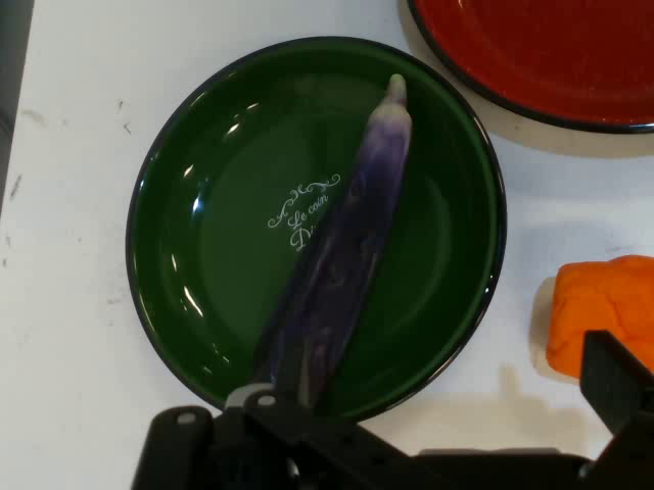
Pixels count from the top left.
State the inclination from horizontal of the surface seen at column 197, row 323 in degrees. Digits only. 34
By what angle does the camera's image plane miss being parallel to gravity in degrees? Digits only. 69
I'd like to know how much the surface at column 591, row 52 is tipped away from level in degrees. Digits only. 3
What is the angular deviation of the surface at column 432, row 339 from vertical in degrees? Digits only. 39
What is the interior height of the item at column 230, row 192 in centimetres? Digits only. 2.9
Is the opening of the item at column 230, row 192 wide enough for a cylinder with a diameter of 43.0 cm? no
